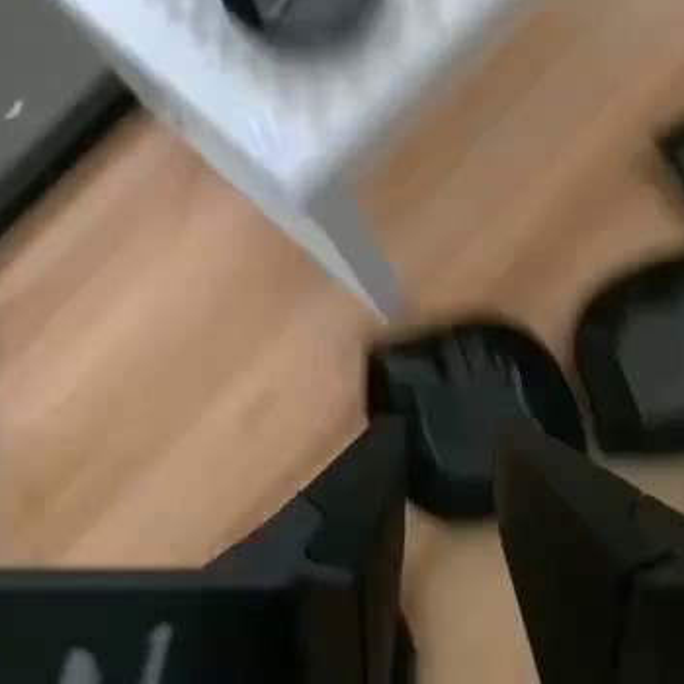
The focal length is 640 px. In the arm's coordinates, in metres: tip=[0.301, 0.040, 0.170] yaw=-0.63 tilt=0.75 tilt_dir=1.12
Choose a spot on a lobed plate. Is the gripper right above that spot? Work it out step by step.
Lobed plate: pixel (471, 405)
Where the gripper would land: (488, 535)
Gap right in the image ≈ -0.003 m
Gap up in the image ≈ 0.050 m
Image right, in the arm's axes = (cos(yaw), sin(yaw)) = (cos(-0.63), sin(-0.63)) = (0.808, -0.589)
Image up, in the arm's axes = (-sin(yaw), cos(yaw)) = (0.589, 0.808)
Move = gap right × image right + gap up × image up = -0.003 × (0.808, -0.589) + 0.050 × (0.589, 0.808) = (0.027, 0.042) m
New position = tip + move = (0.301, 0.040) + (0.027, 0.042) = (0.328, 0.082) m
Distance to move = √(0.027² + 0.042²) = 0.050 m
Lined up (within 0.02 m)? 0.050 ≥ 0.02, so no
